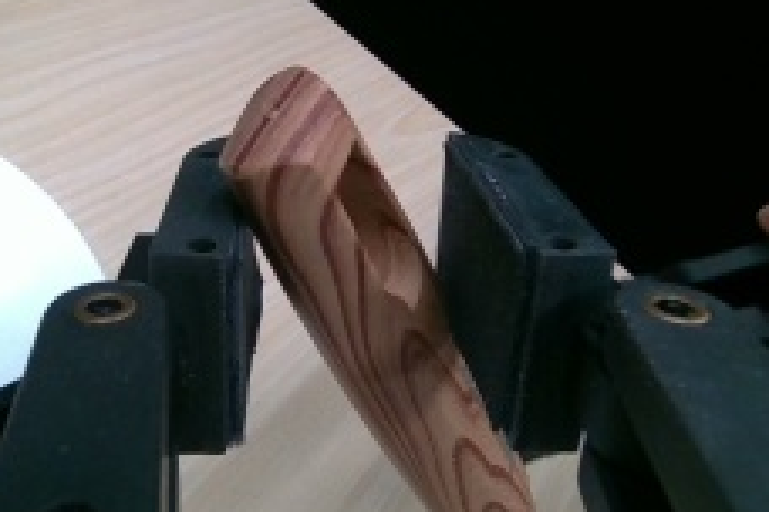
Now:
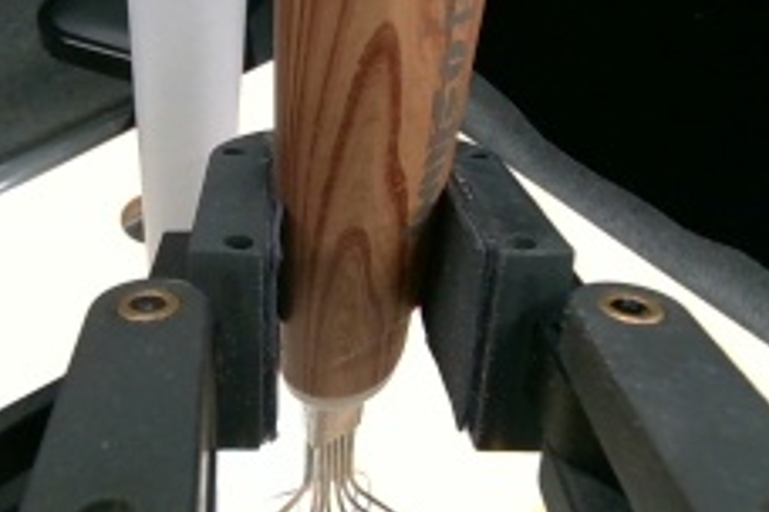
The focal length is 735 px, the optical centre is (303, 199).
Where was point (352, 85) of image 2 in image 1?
moved
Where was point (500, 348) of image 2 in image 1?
on the gripper
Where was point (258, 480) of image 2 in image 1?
out of view
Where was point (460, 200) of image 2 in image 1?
on the gripper
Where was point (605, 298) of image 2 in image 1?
on the gripper
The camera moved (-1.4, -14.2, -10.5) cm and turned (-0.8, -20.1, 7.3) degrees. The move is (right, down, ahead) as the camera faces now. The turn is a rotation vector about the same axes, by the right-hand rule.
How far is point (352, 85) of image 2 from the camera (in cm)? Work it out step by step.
In image 1: it moved, so can't triangulate
Estimated depth ≈ 8.3 cm
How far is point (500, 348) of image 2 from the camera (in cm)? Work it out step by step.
In image 1: it moves with the camera, so can't triangulate
Estimated depth ≈ 8.4 cm
